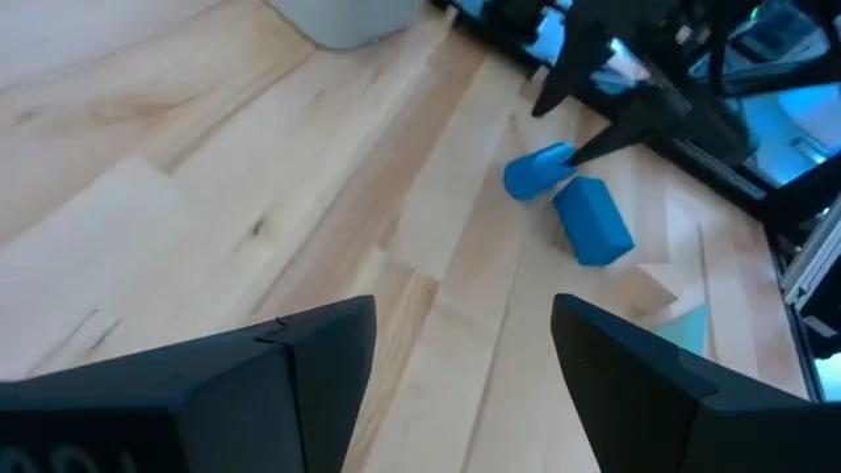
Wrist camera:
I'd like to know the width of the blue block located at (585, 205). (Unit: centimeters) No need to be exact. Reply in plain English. To fit around the blue block located at (585, 205), the fingers should spread 4 cm.
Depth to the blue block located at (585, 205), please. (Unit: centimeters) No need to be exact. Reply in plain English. The distance between the lens and the blue block located at (585, 205) is 31 cm.
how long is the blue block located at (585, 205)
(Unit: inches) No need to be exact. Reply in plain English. The object referred to as the blue block located at (585, 205) is roughly 3 in long.
